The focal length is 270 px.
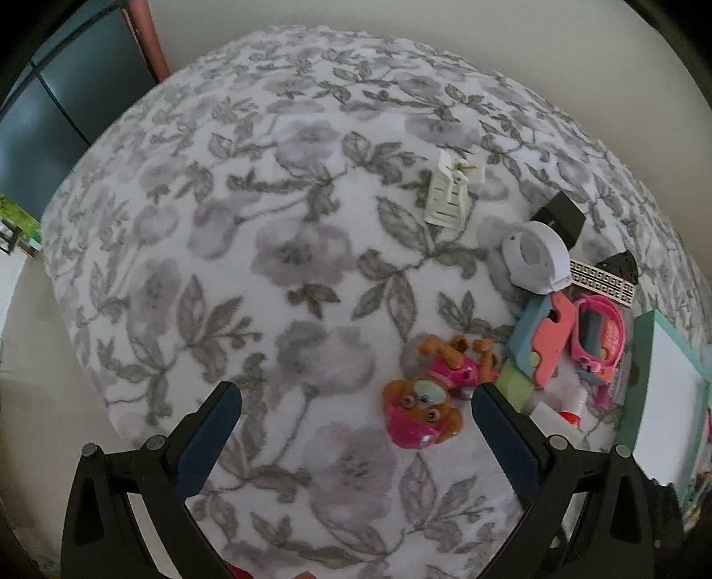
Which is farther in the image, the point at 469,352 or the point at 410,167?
the point at 410,167

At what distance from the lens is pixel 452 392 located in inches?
5.76

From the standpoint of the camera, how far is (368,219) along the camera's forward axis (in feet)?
0.637

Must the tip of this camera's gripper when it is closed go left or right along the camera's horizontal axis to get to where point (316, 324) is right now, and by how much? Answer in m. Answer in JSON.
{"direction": "left", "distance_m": 0.024}

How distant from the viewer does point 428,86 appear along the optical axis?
0.843ft

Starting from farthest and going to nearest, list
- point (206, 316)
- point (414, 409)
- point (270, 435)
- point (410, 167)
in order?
point (410, 167), point (206, 316), point (270, 435), point (414, 409)

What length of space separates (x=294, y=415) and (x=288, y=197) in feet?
0.525

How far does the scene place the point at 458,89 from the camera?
25.7 centimetres

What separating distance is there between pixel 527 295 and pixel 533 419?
94 millimetres

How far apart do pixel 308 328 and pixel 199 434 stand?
107 mm

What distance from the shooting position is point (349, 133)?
0.721 ft

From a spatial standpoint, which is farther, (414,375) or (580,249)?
(580,249)

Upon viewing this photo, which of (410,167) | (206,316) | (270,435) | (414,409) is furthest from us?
(410,167)

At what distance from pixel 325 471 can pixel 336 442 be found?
0.021 meters

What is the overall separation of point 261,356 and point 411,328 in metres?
0.098

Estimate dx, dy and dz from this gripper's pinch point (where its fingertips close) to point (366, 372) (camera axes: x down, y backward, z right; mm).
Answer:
(6, -33, 8)

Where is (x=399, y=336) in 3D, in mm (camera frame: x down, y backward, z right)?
(19, -170, 28)

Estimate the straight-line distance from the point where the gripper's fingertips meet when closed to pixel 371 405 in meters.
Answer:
0.039

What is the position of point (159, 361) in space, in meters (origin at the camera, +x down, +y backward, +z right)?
(0.042, -0.164, -0.147)

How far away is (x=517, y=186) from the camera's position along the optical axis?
0.681ft

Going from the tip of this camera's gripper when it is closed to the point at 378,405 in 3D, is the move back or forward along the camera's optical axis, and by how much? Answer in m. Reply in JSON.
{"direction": "forward", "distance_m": 0.028}

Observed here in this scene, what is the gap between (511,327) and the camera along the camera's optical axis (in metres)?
0.171

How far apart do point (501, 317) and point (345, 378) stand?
0.379 feet

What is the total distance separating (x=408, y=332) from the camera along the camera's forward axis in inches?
6.72

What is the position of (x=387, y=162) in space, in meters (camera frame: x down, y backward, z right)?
(-0.122, -0.210, 0.028)

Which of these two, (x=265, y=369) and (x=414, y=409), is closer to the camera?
(x=414, y=409)

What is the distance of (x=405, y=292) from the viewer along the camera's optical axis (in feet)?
0.584
